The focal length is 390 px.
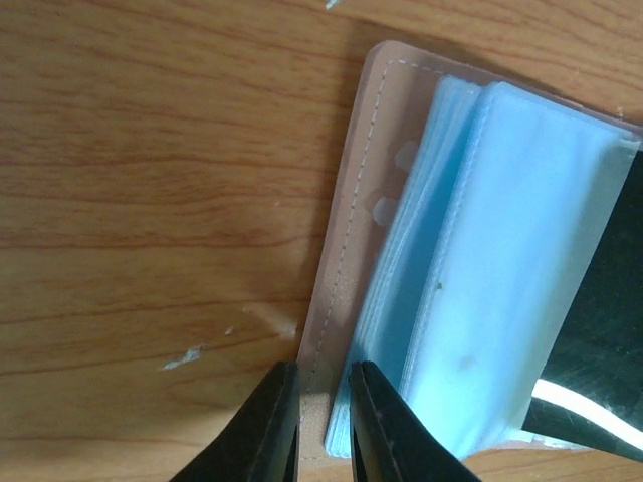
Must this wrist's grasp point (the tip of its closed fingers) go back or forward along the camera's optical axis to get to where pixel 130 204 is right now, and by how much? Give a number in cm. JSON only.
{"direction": "back", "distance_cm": 1.9}

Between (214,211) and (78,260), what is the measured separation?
0.091 ft

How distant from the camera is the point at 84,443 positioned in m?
0.087

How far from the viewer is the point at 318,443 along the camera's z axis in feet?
0.338

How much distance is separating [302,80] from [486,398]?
9.5cm

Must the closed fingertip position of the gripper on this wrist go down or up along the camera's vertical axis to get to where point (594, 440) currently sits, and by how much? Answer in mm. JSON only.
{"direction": "down", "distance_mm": 31}

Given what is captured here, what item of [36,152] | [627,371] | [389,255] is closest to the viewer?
[36,152]

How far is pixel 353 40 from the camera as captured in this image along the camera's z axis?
0.264ft

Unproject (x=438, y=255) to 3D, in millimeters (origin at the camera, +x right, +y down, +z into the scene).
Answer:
(28, 3, 91)

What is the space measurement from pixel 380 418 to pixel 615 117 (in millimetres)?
104

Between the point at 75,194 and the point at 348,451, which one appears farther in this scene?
the point at 348,451

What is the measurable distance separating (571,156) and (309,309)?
73 mm

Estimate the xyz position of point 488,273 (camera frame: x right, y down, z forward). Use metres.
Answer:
(0.042, 0.008, 0.096)

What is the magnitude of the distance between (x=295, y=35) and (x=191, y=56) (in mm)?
21

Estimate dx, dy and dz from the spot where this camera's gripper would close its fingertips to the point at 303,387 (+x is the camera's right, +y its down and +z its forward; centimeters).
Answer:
(-0.5, 0.1, 0.2)

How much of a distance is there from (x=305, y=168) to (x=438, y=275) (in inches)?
1.56

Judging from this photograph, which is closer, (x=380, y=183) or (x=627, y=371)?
(x=380, y=183)

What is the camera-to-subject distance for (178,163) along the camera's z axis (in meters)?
0.077

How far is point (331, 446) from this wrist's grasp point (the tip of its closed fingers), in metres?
0.020

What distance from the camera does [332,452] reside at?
103 millimetres

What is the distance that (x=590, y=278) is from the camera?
0.109 m

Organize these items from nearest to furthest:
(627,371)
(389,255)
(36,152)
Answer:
(36,152), (389,255), (627,371)

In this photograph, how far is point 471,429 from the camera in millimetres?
110

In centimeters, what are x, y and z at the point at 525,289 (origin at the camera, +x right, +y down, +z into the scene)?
(5.4, 1.2, 10.2)

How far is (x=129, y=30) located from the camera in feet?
0.225

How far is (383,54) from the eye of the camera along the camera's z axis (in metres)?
0.081

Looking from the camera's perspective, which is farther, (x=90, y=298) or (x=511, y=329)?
(x=511, y=329)
